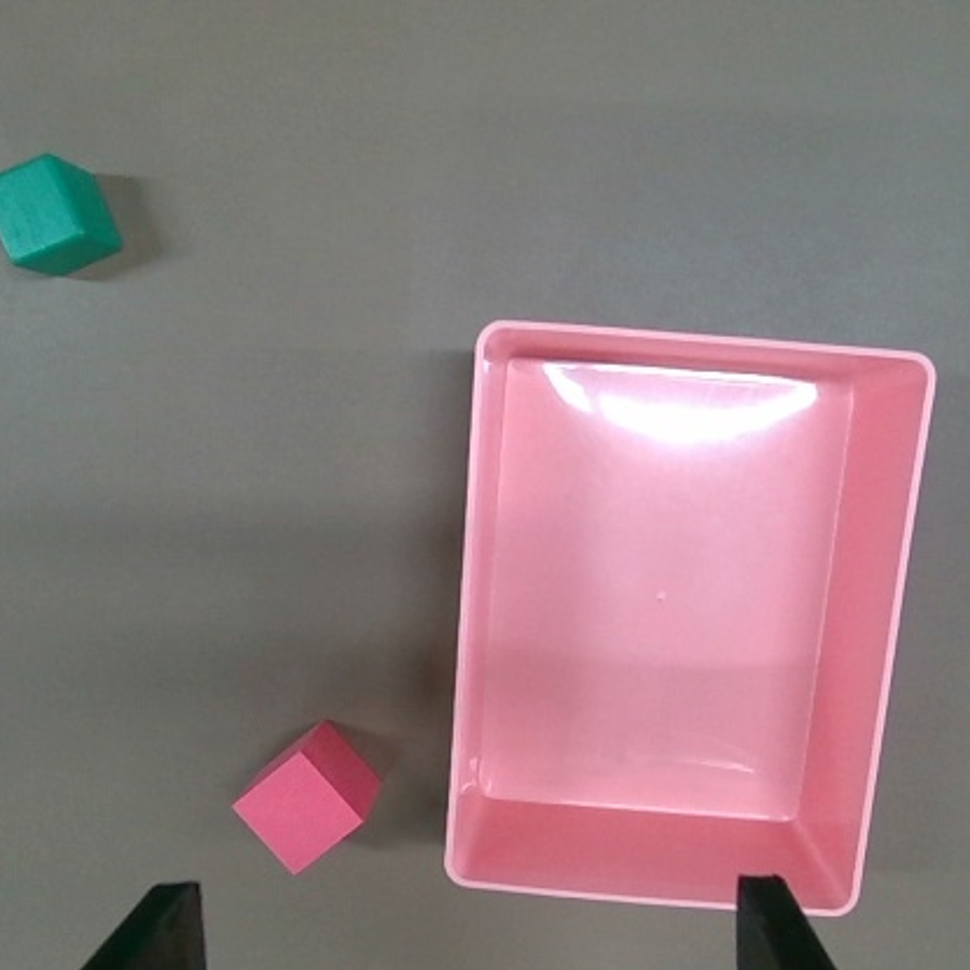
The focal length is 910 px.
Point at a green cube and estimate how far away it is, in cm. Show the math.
Position in the image: (50, 213)
Endpoints: (0, 238), (101, 194)
Apparent size = √((101 - 0)² + (238 - 194)²) = 110 px
True size ≈ 6.4 cm
Depth = focal length × true size / apparent size = 910 × 6.4 / 110 = 52.9 cm
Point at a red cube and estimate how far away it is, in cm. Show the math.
Position in the image: (305, 795)
Endpoints: (261, 842), (362, 751)
Apparent size = √((362 - 261)² + (842 - 751)²) = 136 px
True size ≈ 8.7 cm
Depth = focal length × true size / apparent size = 910 × 8.7 / 136 = 58.2 cm
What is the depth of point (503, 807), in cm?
61.0
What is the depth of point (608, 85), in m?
0.539
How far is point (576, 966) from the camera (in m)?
0.642
